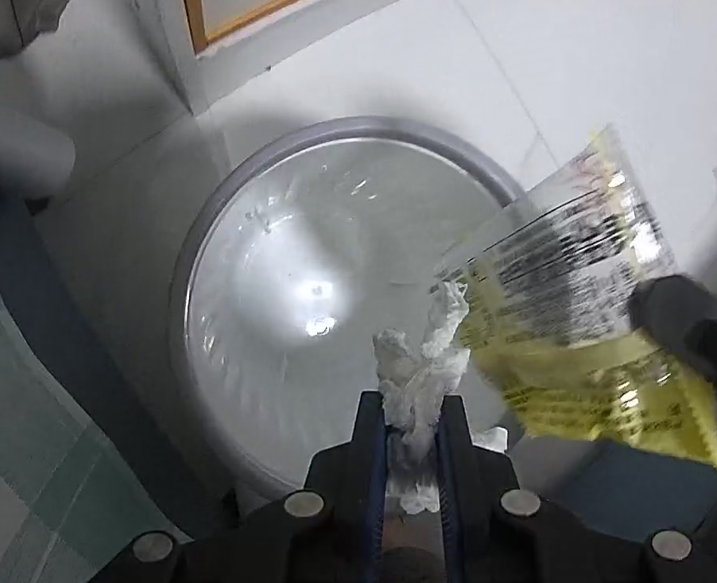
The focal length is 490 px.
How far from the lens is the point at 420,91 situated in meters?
0.414

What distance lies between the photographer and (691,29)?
502 millimetres

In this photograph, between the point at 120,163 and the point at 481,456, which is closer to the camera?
the point at 481,456

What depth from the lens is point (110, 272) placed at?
387 millimetres

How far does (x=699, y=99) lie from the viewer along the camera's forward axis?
0.511 m

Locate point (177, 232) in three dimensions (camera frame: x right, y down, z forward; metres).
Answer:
(-0.154, -0.049, 0.397)

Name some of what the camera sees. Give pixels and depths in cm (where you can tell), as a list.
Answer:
- round bin (250, 195)
- crumpled white tissue (421, 378): 11.8 cm

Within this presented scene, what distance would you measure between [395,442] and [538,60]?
0.460m

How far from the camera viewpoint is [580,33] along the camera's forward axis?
17.76 inches

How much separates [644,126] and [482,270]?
0.474 m

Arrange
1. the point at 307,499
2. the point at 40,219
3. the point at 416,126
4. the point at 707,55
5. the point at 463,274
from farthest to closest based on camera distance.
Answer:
the point at 707,55 → the point at 40,219 → the point at 416,126 → the point at 463,274 → the point at 307,499

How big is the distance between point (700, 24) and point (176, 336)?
0.767 m

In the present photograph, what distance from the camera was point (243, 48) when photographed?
0.319m

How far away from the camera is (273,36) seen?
1.070ft

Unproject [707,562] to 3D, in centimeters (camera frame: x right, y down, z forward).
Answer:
(5.1, 4.1, 5.1)

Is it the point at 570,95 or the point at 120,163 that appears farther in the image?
the point at 570,95

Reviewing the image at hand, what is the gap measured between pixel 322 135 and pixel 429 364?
4.46 inches

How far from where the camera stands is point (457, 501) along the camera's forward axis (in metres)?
0.080
